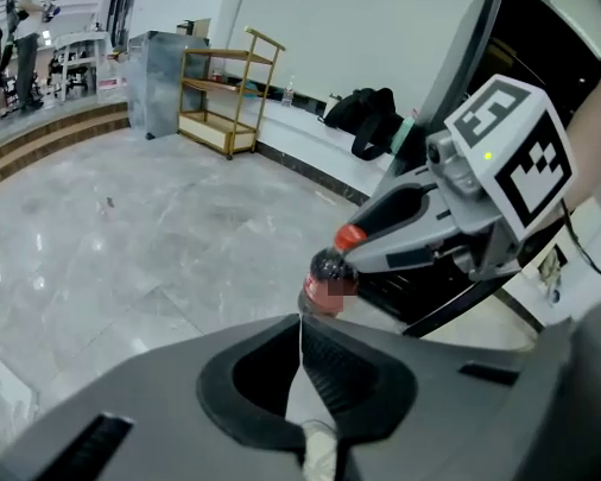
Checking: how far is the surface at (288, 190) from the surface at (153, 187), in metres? Roughly 0.761 m.
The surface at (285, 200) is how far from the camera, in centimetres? I'd estimate 99.4 cm.
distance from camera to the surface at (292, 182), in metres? Somewhere near 1.164 m.
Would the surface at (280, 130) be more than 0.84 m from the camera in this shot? Yes.
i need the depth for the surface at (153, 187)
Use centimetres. About 75.8 cm.
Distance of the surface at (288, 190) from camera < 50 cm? No.
